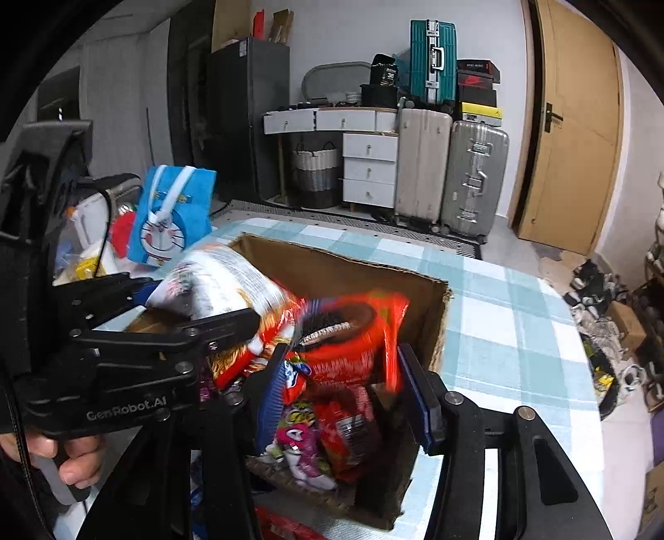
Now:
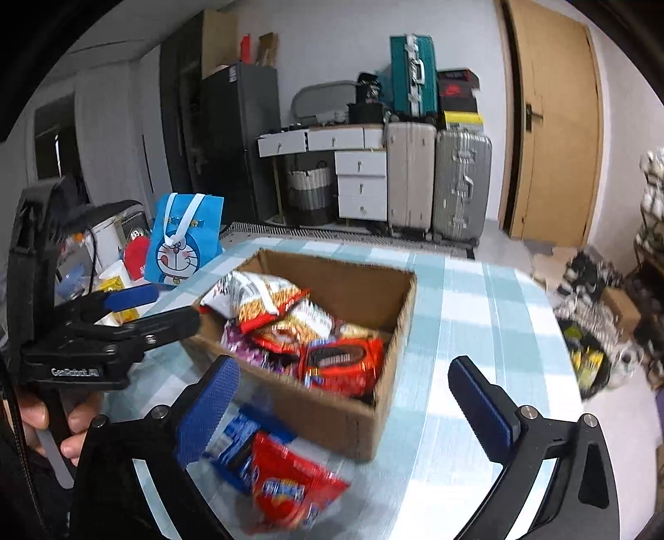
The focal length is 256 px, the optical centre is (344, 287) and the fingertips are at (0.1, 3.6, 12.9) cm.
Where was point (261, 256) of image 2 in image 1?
[244, 243]
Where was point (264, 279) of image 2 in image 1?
[235, 272]
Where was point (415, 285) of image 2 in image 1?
[448, 301]
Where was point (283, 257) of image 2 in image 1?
[271, 245]
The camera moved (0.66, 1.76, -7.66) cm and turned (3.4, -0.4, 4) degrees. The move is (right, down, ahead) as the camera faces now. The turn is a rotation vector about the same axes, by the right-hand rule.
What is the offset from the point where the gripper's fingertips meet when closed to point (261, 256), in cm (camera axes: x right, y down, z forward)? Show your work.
In image 1: (244, 243)
Lens distortion: too large to triangulate
Depth ≈ 33.4 cm
Right of the camera ≈ -11.2 cm
Down from the camera ≈ -4.2 cm
From the fingertips = (right, down, depth) − fingertips = (-11.2, -4.2, 33.4) − (0.1, 3.6, 12.9) = (-11.3, -7.8, 20.5) cm
Would closing now pinch that exact spot? no
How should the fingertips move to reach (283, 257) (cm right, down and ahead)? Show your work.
In image 1: (271, 245)
Lens distortion: small
Without the rotation = (271, 245) rotated by (-3.4, 0.4, -4) degrees = (271, 266)
Disparity in x = 271 − 283 = -12 px
Pixels from centre = 271 − 344 = -73 px
Depth = (focal length × move right − pixels from centre × move ahead) / disparity = (256 × 0.66 − (-73) × (-7.66)) / (-12) = (168.96 − 559.18) / (-12) = -390.22 / (-12) = 32.5 cm
Right of the camera ≈ -7.9 cm
Down from the camera ≈ -3.9 cm
From the fingertips = (right, down, depth) − fingertips = (-7.9, -3.9, 32.5) − (0.1, 3.6, 12.9) = (-8.0, -7.5, 19.6) cm
Would closing now pinch that exact spot? no
